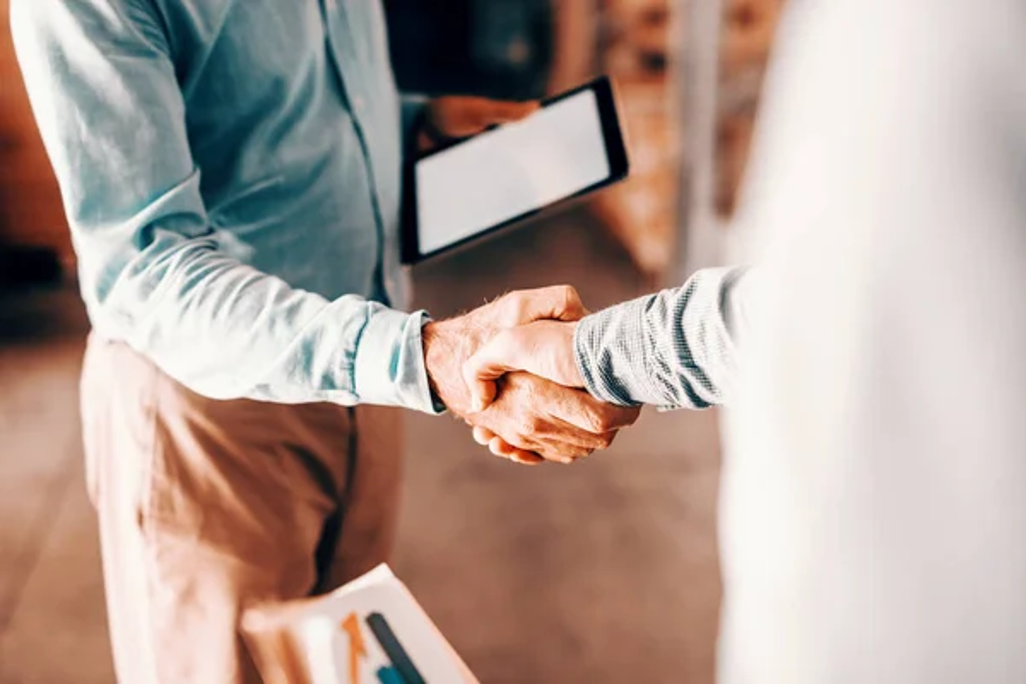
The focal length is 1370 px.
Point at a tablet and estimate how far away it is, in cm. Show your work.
Position in the image: (513, 171)
Endpoints: (402, 228), (618, 118)
Apparent size = sqrt((618 - 402)^2 + (228 - 118)^2) = 242 px
Actual size ≈ 22.0 cm
Distance = focal length * actual size / apparent size = 1370 * 22.0 / 242 = 124.5 cm
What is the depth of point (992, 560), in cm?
68.5
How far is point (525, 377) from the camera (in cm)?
101.1
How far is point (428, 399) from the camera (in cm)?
101.0
